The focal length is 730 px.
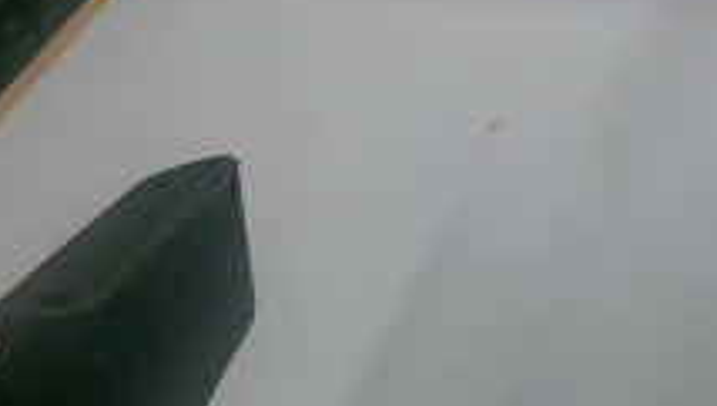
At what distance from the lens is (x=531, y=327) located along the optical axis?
0.635 ft

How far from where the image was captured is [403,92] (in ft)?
0.899

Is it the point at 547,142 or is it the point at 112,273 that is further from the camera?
the point at 547,142

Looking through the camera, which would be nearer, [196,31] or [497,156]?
[497,156]

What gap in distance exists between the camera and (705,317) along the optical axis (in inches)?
6.76

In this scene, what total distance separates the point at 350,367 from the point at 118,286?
5.66 inches

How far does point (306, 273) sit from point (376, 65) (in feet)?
0.308

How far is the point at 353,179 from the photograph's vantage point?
0.850ft

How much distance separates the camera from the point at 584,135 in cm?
22.3

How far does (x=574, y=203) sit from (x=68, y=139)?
24.8cm

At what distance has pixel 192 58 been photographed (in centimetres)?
35.5

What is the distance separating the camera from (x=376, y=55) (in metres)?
0.295

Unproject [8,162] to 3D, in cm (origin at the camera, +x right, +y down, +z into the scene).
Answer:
(-16.1, -1.9, 37.3)

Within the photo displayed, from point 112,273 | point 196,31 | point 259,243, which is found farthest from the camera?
point 196,31

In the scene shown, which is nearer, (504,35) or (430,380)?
(430,380)

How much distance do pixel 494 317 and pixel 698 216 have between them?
63 millimetres

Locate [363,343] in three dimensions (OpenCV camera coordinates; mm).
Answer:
(2, 41, 217)

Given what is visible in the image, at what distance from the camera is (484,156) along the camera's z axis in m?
0.237

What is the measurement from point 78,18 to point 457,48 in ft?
0.837

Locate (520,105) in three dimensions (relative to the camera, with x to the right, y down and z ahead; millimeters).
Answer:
(56, -33, 243)

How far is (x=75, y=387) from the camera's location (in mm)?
74

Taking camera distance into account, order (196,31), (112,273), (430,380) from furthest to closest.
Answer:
(196,31), (430,380), (112,273)

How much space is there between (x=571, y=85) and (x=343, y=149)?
0.280 ft
